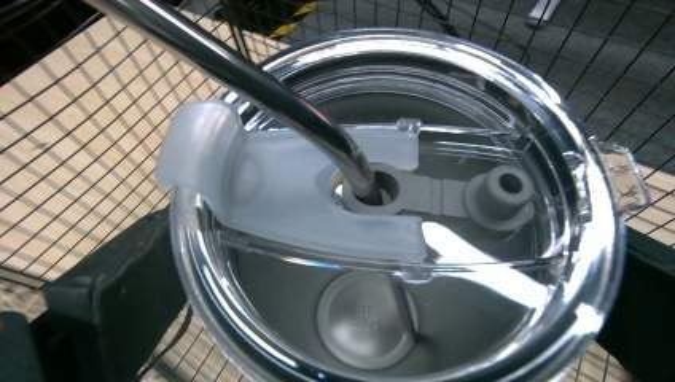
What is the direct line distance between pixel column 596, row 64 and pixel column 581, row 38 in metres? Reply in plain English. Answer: Roughly 0.13 meters in a straight line.
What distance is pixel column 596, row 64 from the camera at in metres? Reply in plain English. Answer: I'd estimate 1.17 meters.
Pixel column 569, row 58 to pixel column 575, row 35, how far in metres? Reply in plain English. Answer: Just about 0.13 meters.
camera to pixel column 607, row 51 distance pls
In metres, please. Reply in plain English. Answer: It's 1.20 meters away.
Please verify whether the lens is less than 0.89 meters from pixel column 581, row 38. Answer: no
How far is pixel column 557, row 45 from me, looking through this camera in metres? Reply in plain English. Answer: Close to 1.23 meters.
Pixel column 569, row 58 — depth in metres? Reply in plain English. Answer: Roughly 1.19 meters from the viewpoint.
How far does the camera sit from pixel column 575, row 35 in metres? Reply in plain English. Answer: I'd say 1.24 meters.
